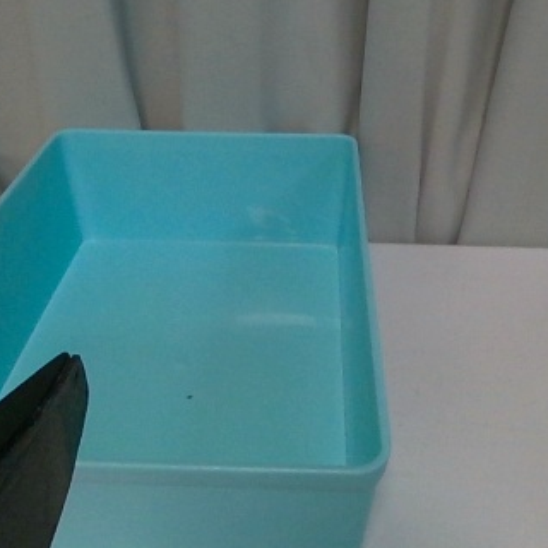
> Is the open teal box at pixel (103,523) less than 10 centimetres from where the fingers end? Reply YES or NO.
NO
